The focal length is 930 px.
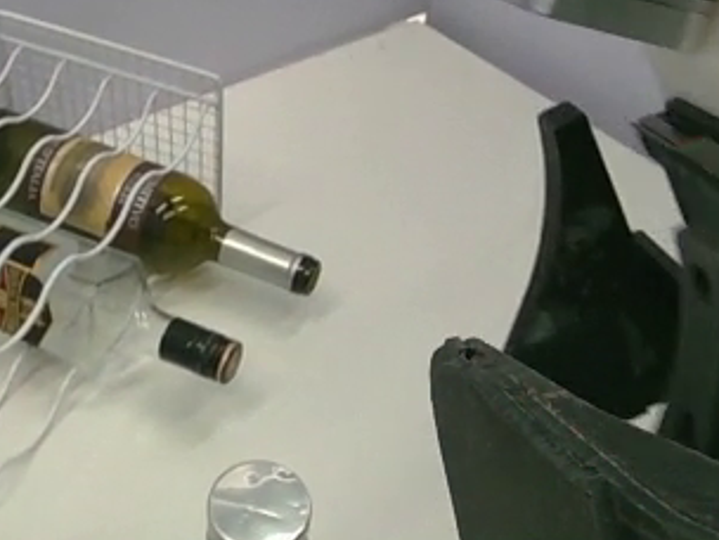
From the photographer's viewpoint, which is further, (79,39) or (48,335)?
(79,39)

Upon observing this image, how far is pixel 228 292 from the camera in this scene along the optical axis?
68.9 centimetres

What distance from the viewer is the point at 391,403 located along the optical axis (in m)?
0.64

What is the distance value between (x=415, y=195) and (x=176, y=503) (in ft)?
1.16

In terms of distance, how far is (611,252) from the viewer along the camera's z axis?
0.29 meters

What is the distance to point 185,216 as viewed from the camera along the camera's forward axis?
25.69 inches

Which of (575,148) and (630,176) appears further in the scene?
(630,176)

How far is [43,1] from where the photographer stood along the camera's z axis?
702mm

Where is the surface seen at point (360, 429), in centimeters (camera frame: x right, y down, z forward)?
(-0.1, 10.4, 61.5)

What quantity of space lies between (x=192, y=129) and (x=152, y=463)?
1.185 ft

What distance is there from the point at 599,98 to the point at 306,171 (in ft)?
1.01

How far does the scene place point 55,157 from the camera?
65.7 cm

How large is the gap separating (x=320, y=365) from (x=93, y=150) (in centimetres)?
23.0

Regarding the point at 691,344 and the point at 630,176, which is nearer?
the point at 691,344

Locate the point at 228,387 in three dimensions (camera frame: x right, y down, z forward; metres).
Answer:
(-0.090, 0.079, 0.626)

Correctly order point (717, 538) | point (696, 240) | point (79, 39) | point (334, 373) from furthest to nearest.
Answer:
point (79, 39) > point (334, 373) > point (696, 240) > point (717, 538)

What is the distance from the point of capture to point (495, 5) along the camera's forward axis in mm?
967

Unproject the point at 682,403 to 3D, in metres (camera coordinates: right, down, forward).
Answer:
(0.066, 0.028, 0.206)

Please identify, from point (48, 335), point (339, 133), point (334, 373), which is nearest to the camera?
point (48, 335)

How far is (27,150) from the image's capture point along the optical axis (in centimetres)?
66.1

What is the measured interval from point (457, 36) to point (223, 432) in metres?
0.59

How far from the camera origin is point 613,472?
0.09m

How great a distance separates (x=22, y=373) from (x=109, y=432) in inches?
3.10
